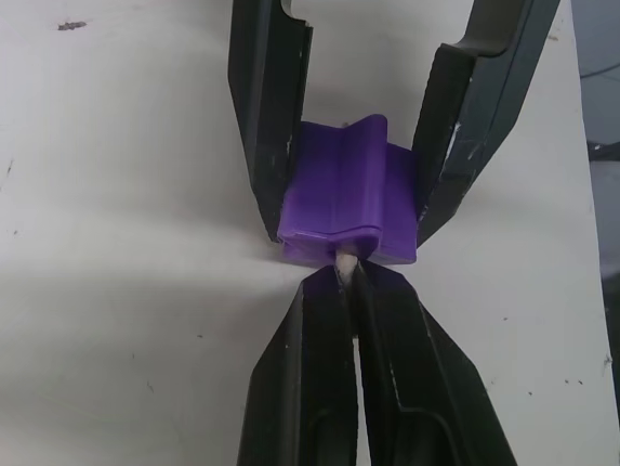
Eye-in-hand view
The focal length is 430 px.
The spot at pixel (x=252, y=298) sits 0.11 m from the camera.
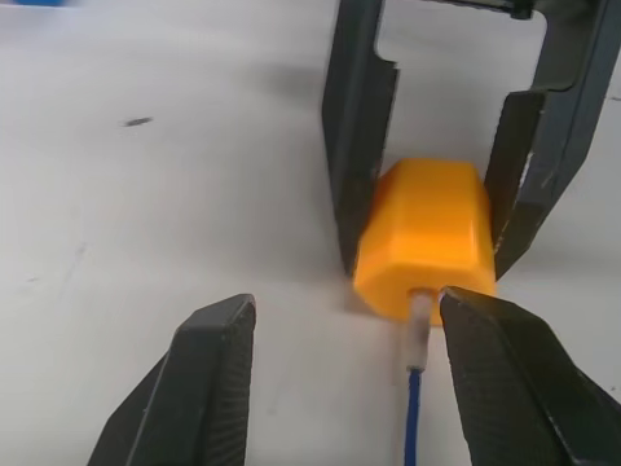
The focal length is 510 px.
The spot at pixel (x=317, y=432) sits 0.11 m from the camera.
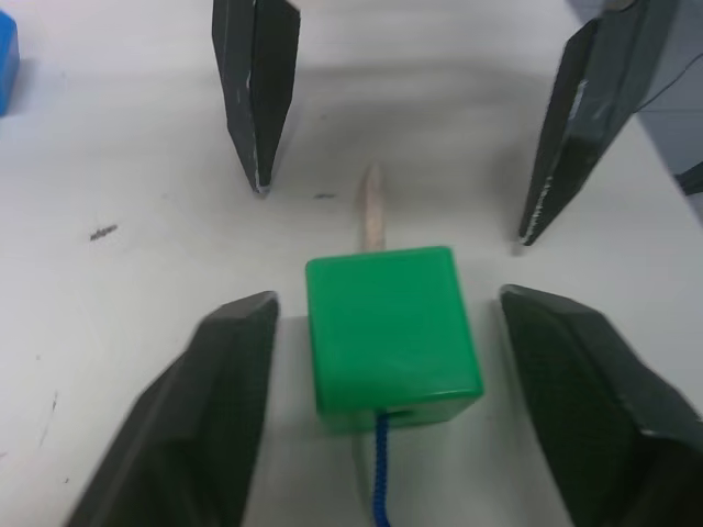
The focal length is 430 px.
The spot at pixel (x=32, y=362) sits 0.10 m from the camera.
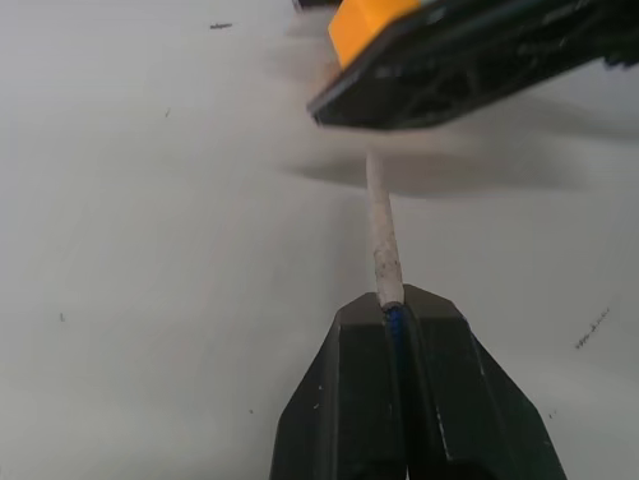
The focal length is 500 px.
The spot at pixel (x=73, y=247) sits 0.13 m from the camera.
